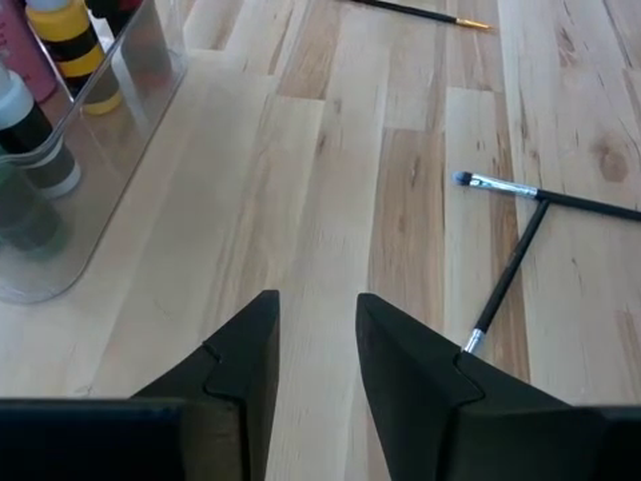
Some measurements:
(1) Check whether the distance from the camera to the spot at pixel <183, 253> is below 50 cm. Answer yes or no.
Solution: Yes.
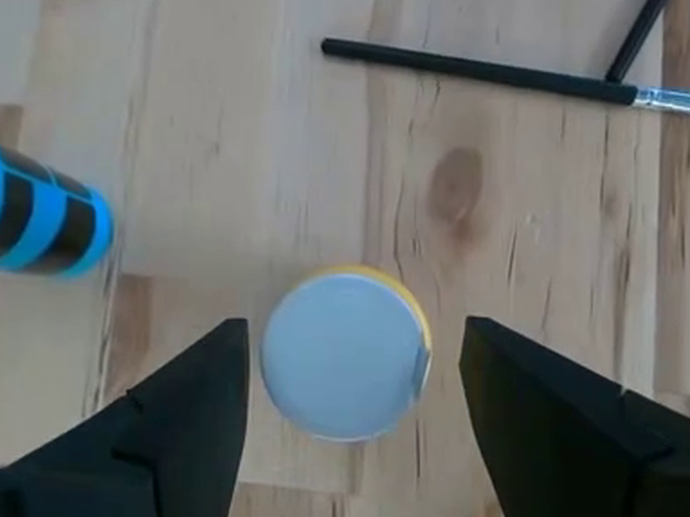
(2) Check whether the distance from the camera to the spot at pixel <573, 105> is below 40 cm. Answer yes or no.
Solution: Yes.
